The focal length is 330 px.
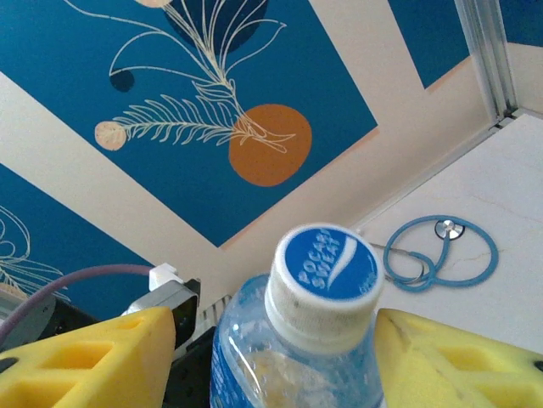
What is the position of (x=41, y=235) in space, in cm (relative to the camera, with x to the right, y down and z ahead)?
(-42.0, 5.8, 60.6)

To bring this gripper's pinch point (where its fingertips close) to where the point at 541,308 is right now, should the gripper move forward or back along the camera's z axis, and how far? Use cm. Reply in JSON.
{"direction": "forward", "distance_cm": 32.9}

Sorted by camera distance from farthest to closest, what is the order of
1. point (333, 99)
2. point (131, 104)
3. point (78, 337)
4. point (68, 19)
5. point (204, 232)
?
point (204, 232)
point (333, 99)
point (131, 104)
point (68, 19)
point (78, 337)

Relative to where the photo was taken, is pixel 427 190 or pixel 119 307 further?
pixel 119 307

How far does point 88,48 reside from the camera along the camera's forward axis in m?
0.474

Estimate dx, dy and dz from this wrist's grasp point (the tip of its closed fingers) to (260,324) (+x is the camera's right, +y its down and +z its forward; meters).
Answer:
(-0.005, 0.005, 0.014)

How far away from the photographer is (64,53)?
0.470 meters

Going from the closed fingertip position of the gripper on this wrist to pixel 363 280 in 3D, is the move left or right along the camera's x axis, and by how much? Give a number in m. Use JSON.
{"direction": "right", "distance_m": 0.023}

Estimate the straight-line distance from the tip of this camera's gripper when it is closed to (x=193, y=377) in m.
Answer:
0.178

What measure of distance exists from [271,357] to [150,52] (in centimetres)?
51.1

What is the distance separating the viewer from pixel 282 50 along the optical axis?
535 millimetres

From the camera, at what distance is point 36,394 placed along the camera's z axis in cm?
6.0

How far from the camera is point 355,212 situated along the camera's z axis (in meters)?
0.751

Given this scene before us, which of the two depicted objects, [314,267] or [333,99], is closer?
[314,267]

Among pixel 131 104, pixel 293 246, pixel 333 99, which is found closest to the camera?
pixel 293 246

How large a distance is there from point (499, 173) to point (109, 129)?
664 millimetres

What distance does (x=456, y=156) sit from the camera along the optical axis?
680mm

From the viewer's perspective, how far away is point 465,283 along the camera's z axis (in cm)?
48.8

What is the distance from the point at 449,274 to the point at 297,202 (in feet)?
1.010

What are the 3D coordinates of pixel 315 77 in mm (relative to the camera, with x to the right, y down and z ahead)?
(78, -216, 571)

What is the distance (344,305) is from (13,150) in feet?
2.032

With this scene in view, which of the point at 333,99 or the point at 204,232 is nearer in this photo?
the point at 333,99

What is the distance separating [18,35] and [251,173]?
399 millimetres

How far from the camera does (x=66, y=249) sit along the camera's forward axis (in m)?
0.632

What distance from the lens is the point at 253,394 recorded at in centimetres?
10.1

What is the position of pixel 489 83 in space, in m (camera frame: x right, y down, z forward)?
(0.425, -0.233, 0.639)

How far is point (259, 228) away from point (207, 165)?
0.182 metres
